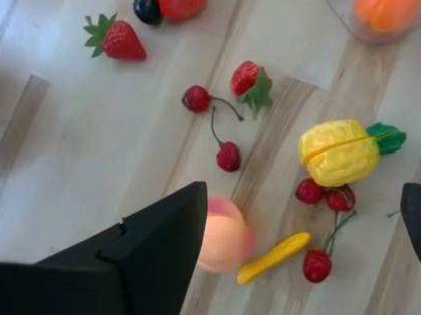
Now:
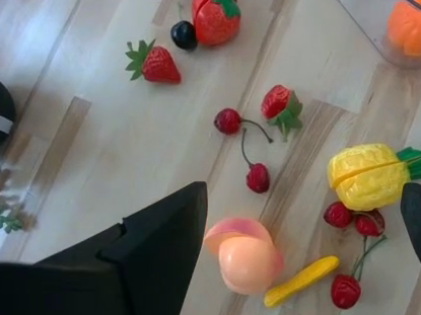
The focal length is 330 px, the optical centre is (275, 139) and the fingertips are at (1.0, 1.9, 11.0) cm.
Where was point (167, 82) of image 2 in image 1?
[131, 59]
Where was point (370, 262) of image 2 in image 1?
[341, 237]
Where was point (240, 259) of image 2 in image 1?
[212, 239]
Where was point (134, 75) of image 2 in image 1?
[95, 52]
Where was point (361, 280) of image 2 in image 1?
[332, 254]
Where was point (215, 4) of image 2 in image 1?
out of view
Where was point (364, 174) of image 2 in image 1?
[334, 150]
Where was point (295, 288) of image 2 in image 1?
[268, 265]
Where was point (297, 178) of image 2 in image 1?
[269, 156]
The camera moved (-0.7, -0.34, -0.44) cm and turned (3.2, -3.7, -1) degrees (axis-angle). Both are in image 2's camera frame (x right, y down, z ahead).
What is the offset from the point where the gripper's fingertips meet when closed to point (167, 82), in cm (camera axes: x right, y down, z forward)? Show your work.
In image 1: (131, 59)
Lens distortion: small
Without the rotation = (131, 59) rotated by (-3.2, 3.7, 1) degrees = (158, 78)
Disparity in x = 158 - 167 = -9 px, too small to triangulate
Depth by eye ~ 30.2 cm
Right of the camera = (x - centre x) * depth / focal length = (167 - 275) * 30.2 / 330 = -9.9 cm
Down from the camera = (y - centre y) * depth / focal length = (82 - 139) * 30.2 / 330 = -5.2 cm
Offset = (right, down, depth) - fingertips = (-9.9, -5.2, 30.2) - (1.0, 1.9, 11.0) = (-10.9, -7.1, 19.2) cm
If I closed now, would that point be between the fingertips? no
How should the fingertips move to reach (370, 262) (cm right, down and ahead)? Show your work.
In image 1: (341, 237)
Lens distortion: small
Without the rotation = (341, 237) rotated by (-3.2, 3.7, 1) degrees = (363, 260)
Disparity in x = 363 - 370 = -7 px, too small to triangulate
Depth by eye ~ 25.6 cm
Right of the camera ~ 7.4 cm
Down from the camera ~ 9.7 cm
Offset = (right, down, depth) - fingertips = (7.4, 9.7, 25.6) - (1.0, 1.9, 11.0) = (6.4, 7.8, 14.6) cm
If I closed now, would that point be between the fingertips? no
